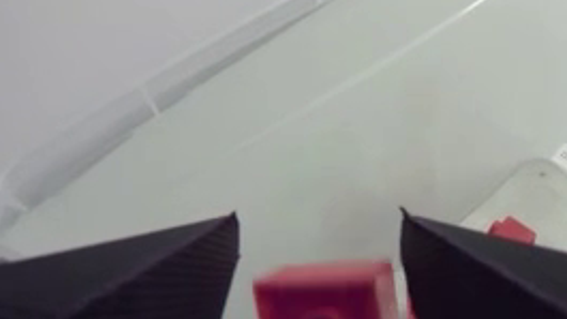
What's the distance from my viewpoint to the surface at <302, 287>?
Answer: 97 mm.
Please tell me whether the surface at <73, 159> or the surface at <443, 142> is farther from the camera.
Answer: The surface at <73, 159>.
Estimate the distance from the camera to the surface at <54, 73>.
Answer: 343 mm.
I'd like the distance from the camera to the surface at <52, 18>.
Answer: 318 mm.
